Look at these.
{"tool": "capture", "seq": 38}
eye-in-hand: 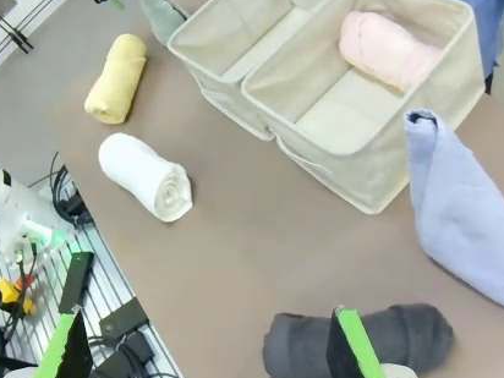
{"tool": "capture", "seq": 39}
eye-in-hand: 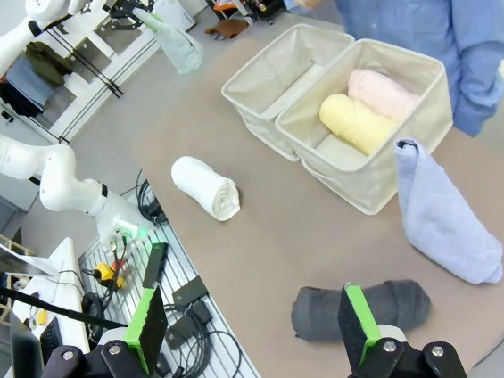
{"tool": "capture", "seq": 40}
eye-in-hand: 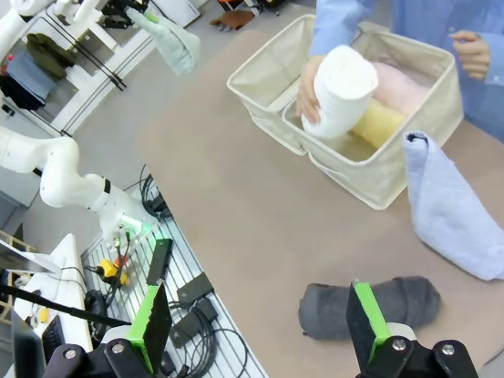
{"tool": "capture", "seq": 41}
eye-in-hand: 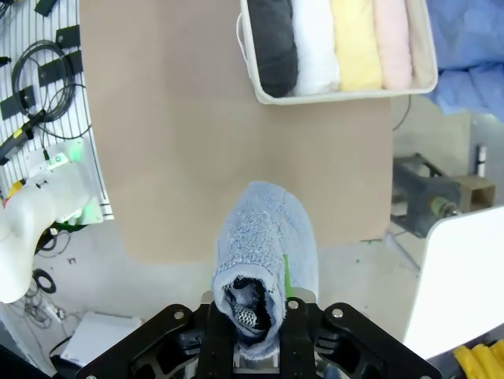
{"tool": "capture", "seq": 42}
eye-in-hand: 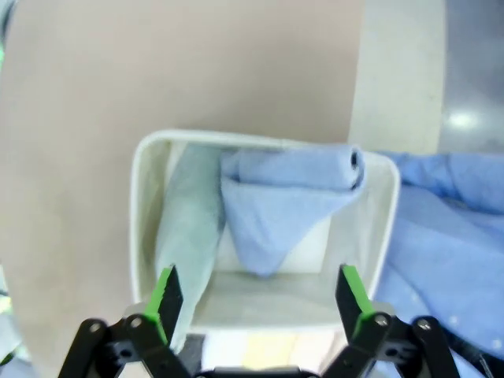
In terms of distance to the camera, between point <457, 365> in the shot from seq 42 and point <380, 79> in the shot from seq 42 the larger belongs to point <380, 79> in the shot from seq 42.
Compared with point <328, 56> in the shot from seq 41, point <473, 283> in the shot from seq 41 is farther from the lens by 31.4cm.
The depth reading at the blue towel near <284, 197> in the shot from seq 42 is 27.1cm.
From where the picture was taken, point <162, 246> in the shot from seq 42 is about 27.7cm away.
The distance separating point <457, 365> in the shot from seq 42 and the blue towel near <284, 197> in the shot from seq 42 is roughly 32.0cm.
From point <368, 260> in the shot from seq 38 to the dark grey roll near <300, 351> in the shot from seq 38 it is 16.1cm.
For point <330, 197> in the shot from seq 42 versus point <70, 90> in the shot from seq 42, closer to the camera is point <330, 197> in the shot from seq 42.
